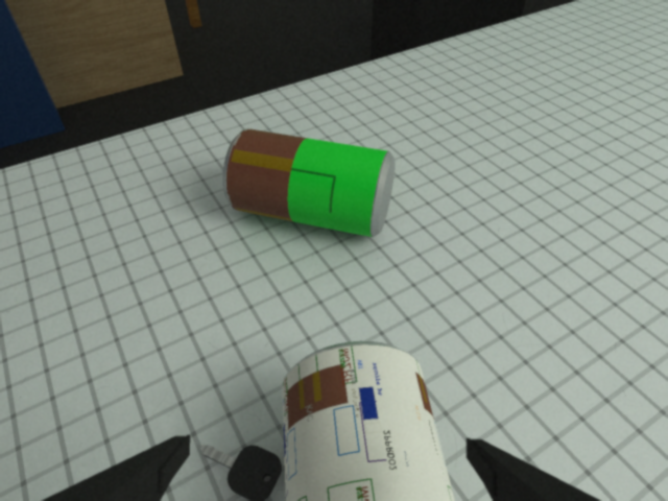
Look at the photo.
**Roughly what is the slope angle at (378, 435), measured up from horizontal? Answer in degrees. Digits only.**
7

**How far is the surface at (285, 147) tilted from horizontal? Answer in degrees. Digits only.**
8

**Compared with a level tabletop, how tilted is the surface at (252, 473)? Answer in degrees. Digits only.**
0

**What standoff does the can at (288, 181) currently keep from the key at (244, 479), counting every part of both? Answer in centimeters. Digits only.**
16.3

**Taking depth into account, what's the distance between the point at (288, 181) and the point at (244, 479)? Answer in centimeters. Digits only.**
19.6

